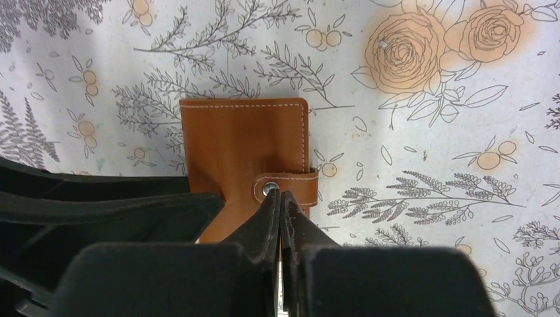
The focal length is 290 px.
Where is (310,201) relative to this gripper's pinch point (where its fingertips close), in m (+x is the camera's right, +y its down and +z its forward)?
(0.017, 0.005, 0.020)

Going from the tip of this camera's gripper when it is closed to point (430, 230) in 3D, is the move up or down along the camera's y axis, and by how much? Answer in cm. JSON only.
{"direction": "down", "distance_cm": 2.5}

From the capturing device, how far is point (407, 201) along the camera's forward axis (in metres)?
0.176

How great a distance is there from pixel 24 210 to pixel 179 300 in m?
0.107

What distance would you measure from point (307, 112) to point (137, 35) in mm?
115

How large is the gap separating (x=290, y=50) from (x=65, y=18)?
0.146 metres

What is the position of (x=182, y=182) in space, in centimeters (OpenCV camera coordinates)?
(-6.6, 1.4, 18.8)

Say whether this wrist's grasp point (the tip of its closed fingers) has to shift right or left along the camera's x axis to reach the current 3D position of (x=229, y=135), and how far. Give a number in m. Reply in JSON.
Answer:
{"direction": "left", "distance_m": 0.030}

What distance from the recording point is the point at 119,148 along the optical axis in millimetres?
202

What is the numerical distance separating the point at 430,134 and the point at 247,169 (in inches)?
4.20

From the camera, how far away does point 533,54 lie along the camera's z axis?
0.461 ft

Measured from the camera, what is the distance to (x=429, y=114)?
0.519 feet

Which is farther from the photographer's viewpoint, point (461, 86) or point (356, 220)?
point (356, 220)

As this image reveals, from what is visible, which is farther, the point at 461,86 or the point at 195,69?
the point at 195,69

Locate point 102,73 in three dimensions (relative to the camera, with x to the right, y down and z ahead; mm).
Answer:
(-119, -58, 186)

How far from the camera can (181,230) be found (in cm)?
15.7

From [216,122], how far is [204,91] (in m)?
0.027

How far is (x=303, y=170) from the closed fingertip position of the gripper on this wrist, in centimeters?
2.6

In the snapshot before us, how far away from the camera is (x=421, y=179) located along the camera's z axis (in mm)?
170

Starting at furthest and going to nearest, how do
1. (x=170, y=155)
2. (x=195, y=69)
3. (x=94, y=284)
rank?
(x=170, y=155)
(x=195, y=69)
(x=94, y=284)

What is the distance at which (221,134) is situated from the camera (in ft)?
0.546

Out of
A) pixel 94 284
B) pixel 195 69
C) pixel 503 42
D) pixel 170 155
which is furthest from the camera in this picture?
pixel 170 155

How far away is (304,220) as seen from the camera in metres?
0.101

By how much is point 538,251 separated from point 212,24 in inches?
9.32

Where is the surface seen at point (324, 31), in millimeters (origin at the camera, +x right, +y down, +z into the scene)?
(23, -71, 154)

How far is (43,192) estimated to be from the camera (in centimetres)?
14.1

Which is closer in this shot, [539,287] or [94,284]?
[94,284]
